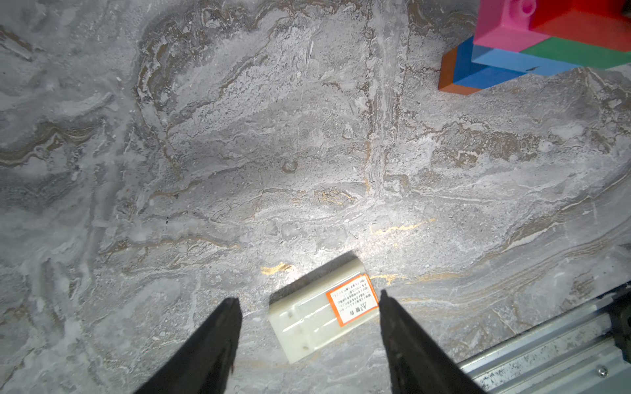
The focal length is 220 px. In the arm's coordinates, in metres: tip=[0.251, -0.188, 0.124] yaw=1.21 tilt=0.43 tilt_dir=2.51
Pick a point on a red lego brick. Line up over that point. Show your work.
Red lego brick: at (568, 19)
Going straight down, the gripper lands at: (296, 237)
Offset right in the picture ≈ 0.129 m
Offset up in the picture ≈ 0.127 m
Picture right, in the arm's axes = (cos(yaw), sin(yaw)) = (cos(1.21), sin(1.21)) = (0.353, 0.936)
Picture up, in the arm's axes = (-sin(yaw), cos(yaw)) = (-0.936, 0.353)
Move = offset right × picture right + offset up × picture up = 0.129 × (0.353, 0.936) + 0.127 × (-0.936, 0.353) = (-0.073, 0.166) m
Goal = tip + move = (0.251, -0.188) + (-0.073, 0.166) = (0.178, -0.022) m
Distance to move = √((-0.073)² + 0.166²) = 0.181 m
Already lined up (within 0.02 m)? 0.181 ≥ 0.02, so no
